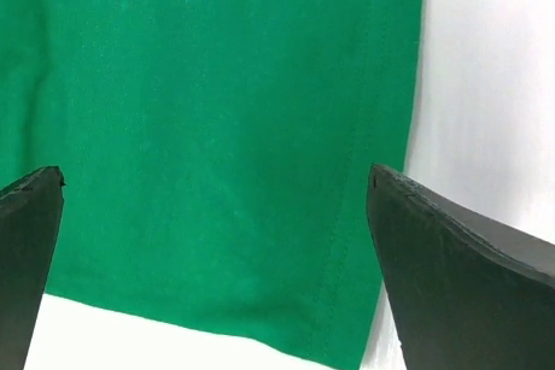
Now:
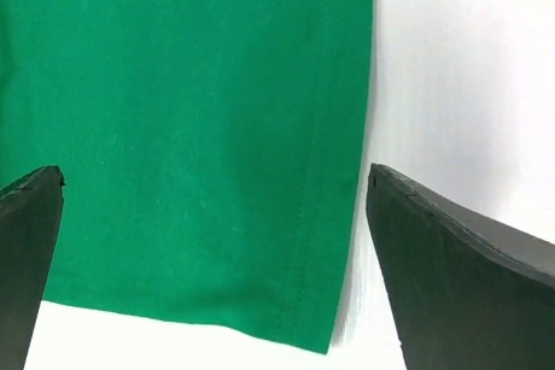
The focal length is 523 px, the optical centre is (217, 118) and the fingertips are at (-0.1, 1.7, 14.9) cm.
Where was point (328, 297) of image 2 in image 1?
[362, 316]
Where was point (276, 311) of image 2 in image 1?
[306, 327]
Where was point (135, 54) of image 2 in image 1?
[173, 58]
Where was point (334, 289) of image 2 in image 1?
[368, 309]
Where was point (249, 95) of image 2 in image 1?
[288, 106]
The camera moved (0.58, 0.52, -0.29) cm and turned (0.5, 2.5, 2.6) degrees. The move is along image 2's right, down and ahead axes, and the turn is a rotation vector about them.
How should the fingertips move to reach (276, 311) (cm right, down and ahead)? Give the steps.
Same point in image 1: (306, 327)
Lens distortion: small
Corrected for the turn = (306, 327) rotated by (-0.5, -2.5, -2.6) degrees = (292, 327)
Shift in x = 292 - 276 = 16 px
Pixels from centre = 292 - 217 = 75 px
Depth = (focal length · move right - pixels from centre · move ahead) / shift = (523 · 0.58 - 75 · (-0.29)) / 16 = (303.34 - (-21.75)) / 16 = 325.09 / 16 = 20.3 cm
Right of the camera = (x - centre x) · depth / focal length = (276 - 217) · 20.3 / 523 = 2.3 cm
Down from the camera = (y - centre y) · depth / focal length = (311 - 118) · 20.3 / 523 = 7.5 cm
Offset = (right, down, depth) - fingertips = (2.3, 7.5, 20.3) - (-0.1, 1.7, 14.9) = (2.4, 5.8, 5.4) cm
Would the fingertips close on that exact spot? no
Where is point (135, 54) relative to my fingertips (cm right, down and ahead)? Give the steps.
Same point in image 1: (173, 58)
Lens distortion: small
Corrected for the turn = (173, 58) rotated by (-0.5, -2.5, -2.6) degrees = (147, 65)
Shift in x = 147 - 135 = 12 px
Pixels from centre = 147 - 217 = -70 px
Depth = (focal length · move right - pixels from centre · move ahead) / shift = (523 · 0.58 - (-70) · (-0.29)) / 12 = (303.34 - 20.3) / 12 = 283.04 / 12 = 23.6 cm
Right of the camera = (x - centre x) · depth / focal length = (135 - 217) · 23.6 / 523 = -3.7 cm
Down from the camera = (y - centre y) · depth / focal length = (54 - 118) · 23.6 / 523 = -2.9 cm
Offset = (right, down, depth) - fingertips = (-3.7, -2.9, 23.6) - (-0.1, 1.7, 14.9) = (-3.6, -4.6, 8.7) cm
Would the fingertips close on that exact spot? no
